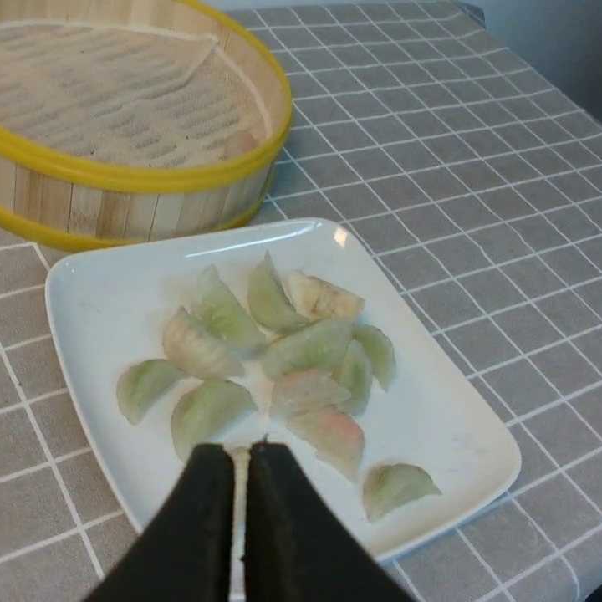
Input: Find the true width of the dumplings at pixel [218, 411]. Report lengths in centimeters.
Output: 2.9 centimeters
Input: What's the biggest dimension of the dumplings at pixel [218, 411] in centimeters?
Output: 4.8 centimeters
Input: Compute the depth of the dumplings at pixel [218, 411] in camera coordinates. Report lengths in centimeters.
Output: 40.5 centimeters
